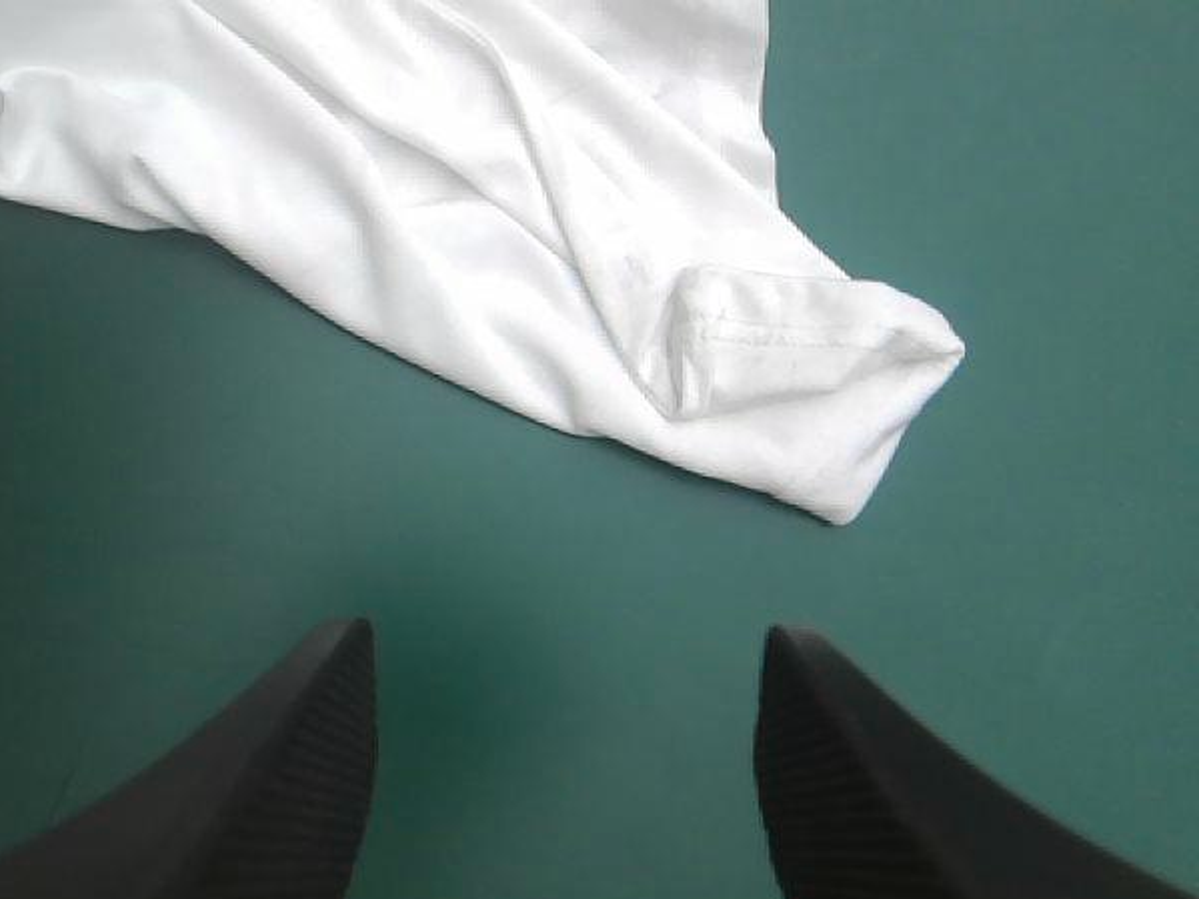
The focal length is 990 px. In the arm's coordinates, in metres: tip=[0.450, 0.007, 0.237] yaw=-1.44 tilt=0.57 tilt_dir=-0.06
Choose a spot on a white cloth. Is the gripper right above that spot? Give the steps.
White cloth: at (521, 191)
Going straight down, the gripper lands at: (486, 658)
Error right in the image ≈ 0.004 m
Error up in the image ≈ 0.134 m
Image right, in the arm's axes = (cos(yaw), sin(yaw)) = (cos(-1.44), sin(-1.44)) = (0.130, -0.991)
Image up, in the arm's axes = (-sin(yaw), cos(yaw)) = (0.991, 0.130)
Move = error right * image right + error up * image up = 0.004 * (0.130, -0.991) + 0.134 * (0.991, 0.130) = (0.133, 0.013) m
Target = tip + move = (0.450, 0.007) + (0.133, 0.013) = (0.583, 0.020) m
Length of the move = sqrt(0.133^2 + 0.013^2) = 0.134 m
Lined up (within 0.02 m)? 0.134 >= 0.02, so no
